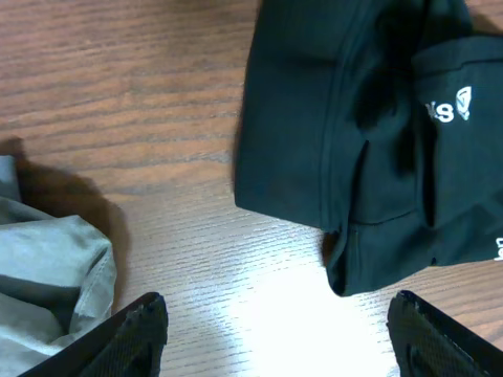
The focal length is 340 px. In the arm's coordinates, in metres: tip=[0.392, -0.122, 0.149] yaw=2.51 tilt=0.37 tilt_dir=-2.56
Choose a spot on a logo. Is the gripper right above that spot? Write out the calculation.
Logo: pixel (501, 241)
Where the gripper would land: (248, 213)
Error right in the image ≈ 0.193 m
Error up in the image ≈ -0.022 m
Image right, in the arm's axes = (cos(yaw), sin(yaw)) = (cos(2.51), sin(2.51)) = (-0.807, 0.590)
Image up, in the arm's axes = (-sin(yaw), cos(yaw)) = (-0.590, -0.807)
Move = error right × image right + error up × image up = 0.193 × (-0.807, 0.590) + (-0.022) × (-0.590, -0.807) = (-0.143, 0.132) m
New position = tip + move = (0.392, -0.122) + (-0.143, 0.132) = (0.249, 0.010) m
Distance to move = √((-0.143)² + 0.132²) = 0.195 m
Lined up (within 0.02 m)? 0.195 ≥ 0.02, so no
